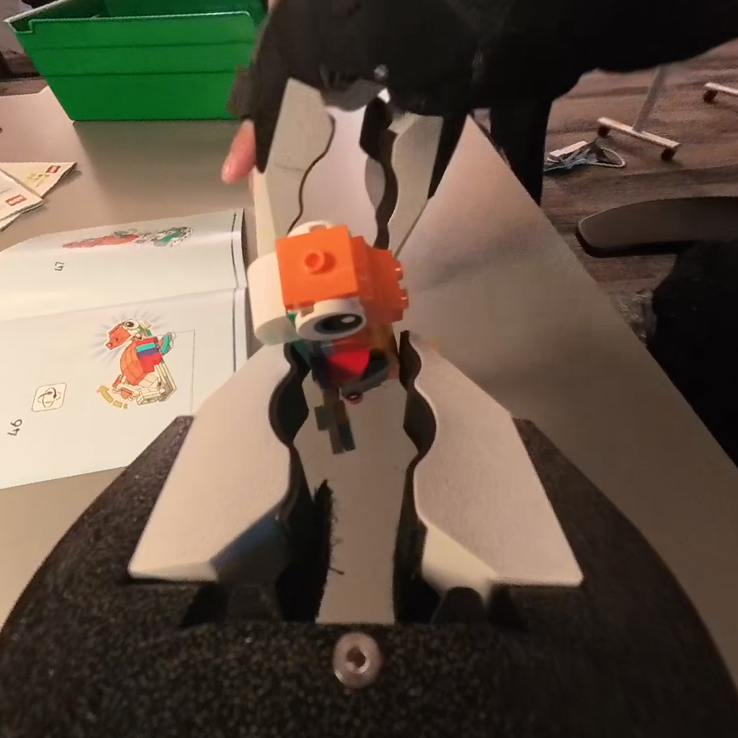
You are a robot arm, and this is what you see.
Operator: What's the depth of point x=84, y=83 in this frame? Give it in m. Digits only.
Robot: 0.478
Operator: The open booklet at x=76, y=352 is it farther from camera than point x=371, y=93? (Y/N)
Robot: Y
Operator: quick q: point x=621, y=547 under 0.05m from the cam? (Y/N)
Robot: N
